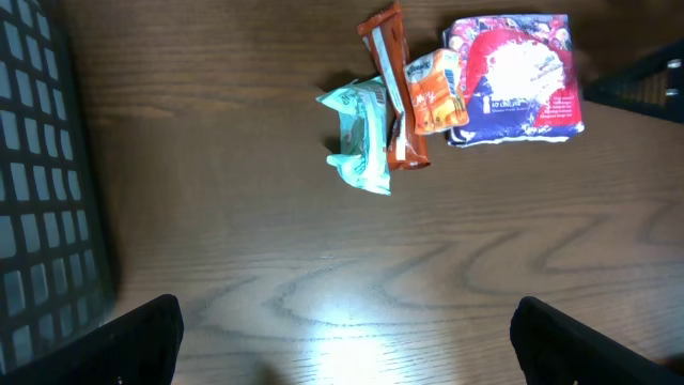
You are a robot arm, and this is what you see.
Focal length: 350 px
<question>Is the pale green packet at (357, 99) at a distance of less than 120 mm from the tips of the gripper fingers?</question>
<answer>no</answer>
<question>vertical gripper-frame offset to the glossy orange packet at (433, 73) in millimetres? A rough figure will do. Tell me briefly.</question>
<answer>About 30 mm up.</answer>
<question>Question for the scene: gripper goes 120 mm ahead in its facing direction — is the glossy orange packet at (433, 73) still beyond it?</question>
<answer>yes</answer>
